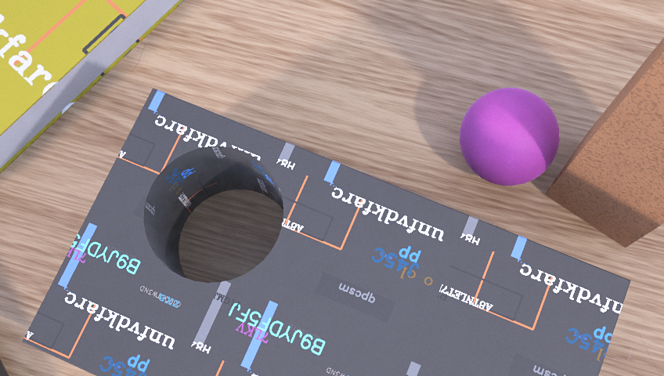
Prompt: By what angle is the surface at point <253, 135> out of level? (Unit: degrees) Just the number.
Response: 1

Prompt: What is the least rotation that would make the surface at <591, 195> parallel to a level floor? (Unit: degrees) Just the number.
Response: 90

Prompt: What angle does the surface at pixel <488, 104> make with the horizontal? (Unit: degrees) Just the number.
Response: 43

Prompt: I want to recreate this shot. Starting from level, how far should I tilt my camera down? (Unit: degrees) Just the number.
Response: 75

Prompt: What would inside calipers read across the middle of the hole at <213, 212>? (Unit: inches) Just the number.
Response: 2.1

